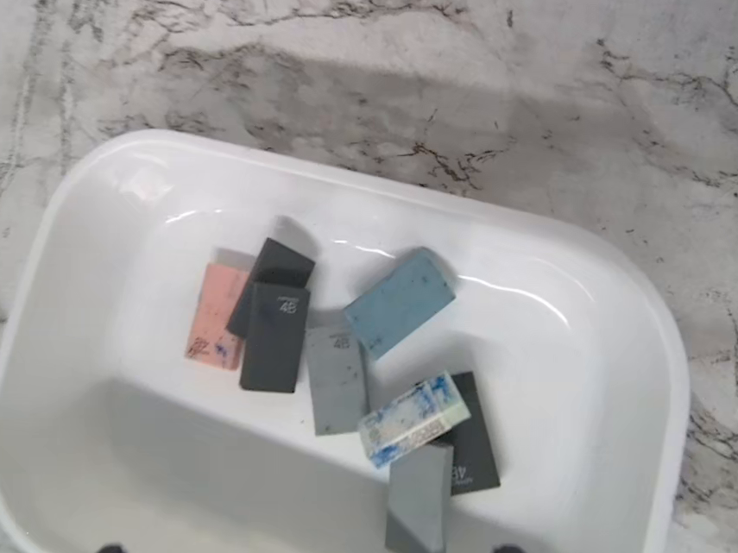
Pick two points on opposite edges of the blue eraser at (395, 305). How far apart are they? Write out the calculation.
Real size: about 4.5 cm
Endpoints: (357, 336), (440, 271)
Apparent size = sqrt((440 - 357)^2 + (336 - 271)^2) = 105 px
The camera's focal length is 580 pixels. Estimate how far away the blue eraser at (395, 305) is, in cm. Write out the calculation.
Depth = focal length * real size / apparent size = 580 * 4.5 / 105 = 24.9 cm
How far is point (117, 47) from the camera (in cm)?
33.0
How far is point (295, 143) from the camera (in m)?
0.296
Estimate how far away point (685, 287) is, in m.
0.242
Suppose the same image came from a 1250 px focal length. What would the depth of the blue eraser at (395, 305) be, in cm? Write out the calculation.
Depth = focal length * real size / apparent size = 1250 * 4.5 / 105 = 53.6 cm
